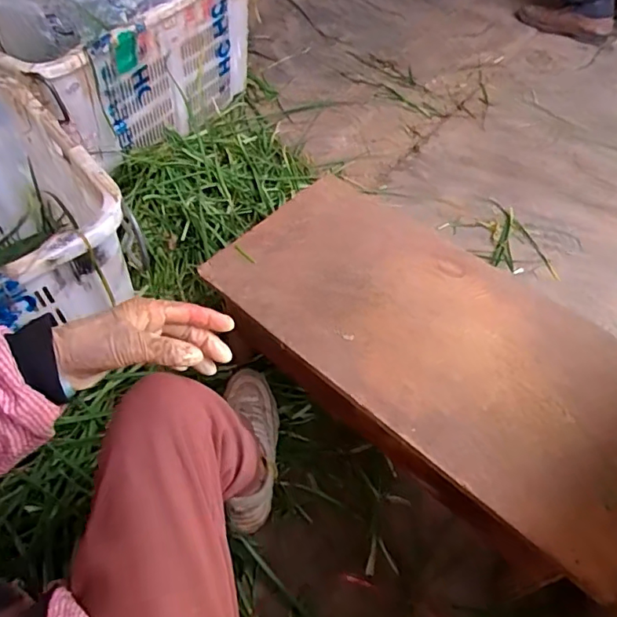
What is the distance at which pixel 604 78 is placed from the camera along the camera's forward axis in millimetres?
1667

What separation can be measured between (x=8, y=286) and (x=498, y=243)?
981mm

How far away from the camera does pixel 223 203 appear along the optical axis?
111.7cm

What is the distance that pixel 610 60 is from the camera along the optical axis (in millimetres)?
1709

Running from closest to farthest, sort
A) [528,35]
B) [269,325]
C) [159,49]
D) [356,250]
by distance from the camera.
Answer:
[269,325] → [356,250] → [159,49] → [528,35]

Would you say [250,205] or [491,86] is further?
[491,86]

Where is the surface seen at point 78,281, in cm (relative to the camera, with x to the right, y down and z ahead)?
(-30.9, -3.6, 69.6)

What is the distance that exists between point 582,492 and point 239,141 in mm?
1034

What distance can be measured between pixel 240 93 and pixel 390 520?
112.8cm

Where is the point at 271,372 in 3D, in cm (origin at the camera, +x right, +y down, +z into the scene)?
(-6.8, 11.8, 98.8)

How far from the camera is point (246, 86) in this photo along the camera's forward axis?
57.67 inches

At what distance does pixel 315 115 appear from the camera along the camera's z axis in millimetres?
1420

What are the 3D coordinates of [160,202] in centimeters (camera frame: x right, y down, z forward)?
(-30.2, -21.6, 106.1)

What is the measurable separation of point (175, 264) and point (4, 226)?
1.098ft

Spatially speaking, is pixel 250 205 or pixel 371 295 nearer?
pixel 371 295

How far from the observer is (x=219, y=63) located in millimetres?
1294

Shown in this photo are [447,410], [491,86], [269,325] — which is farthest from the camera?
[491,86]

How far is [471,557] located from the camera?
0.822 m

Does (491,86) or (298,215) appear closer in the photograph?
(298,215)

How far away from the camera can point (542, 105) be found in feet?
5.009

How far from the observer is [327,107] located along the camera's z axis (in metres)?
1.438

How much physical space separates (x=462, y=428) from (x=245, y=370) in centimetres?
40.7

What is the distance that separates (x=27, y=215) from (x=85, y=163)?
36.6 centimetres
